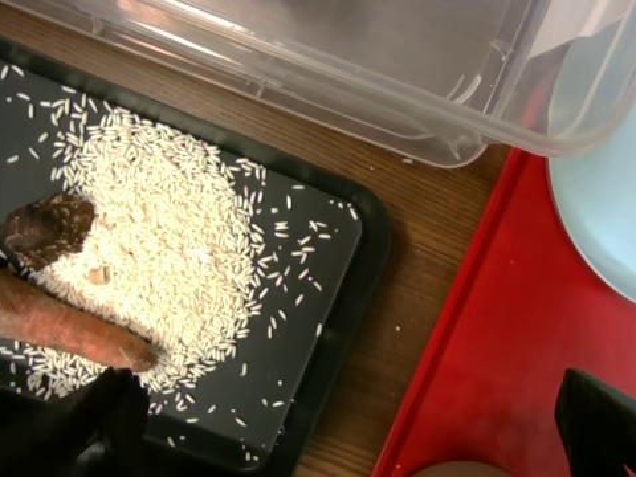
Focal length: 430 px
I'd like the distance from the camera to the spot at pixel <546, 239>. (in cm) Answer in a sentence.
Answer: The depth is 22.1 cm.
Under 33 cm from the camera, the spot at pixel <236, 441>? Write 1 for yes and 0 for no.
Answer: 1
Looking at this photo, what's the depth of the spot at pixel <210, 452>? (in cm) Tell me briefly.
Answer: Somewhere near 24.3 cm.
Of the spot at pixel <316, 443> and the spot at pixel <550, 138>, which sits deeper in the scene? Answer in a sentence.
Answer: That would be the spot at pixel <316, 443>.
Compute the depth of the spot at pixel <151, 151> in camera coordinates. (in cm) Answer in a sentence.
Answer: Its depth is about 22.1 cm.
